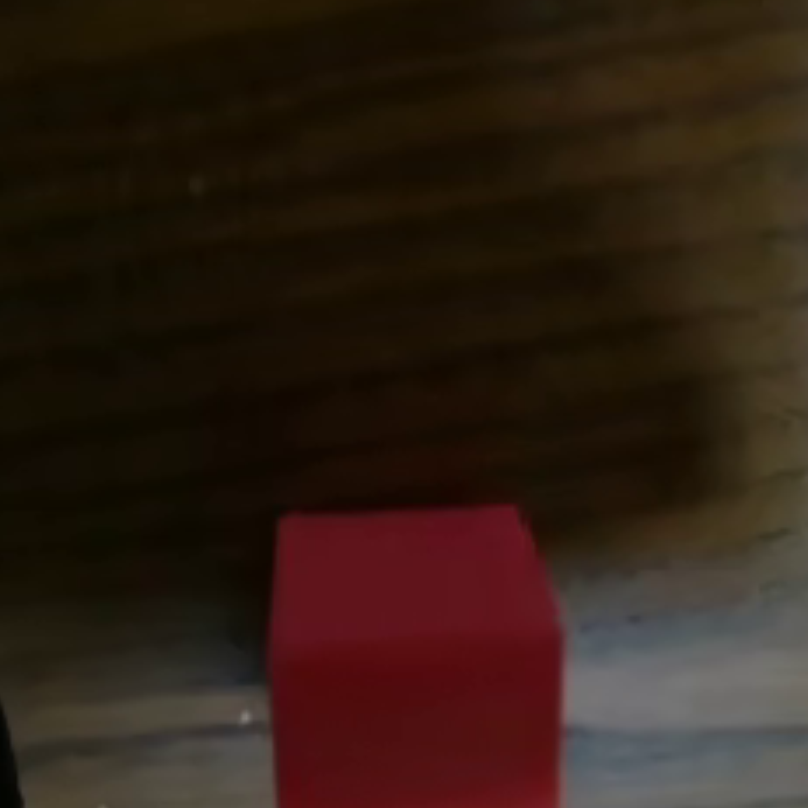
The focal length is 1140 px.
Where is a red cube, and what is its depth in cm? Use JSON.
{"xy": [421, 631], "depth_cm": 9.8}
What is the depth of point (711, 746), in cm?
13.7
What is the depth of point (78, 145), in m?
0.108
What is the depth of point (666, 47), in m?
0.114
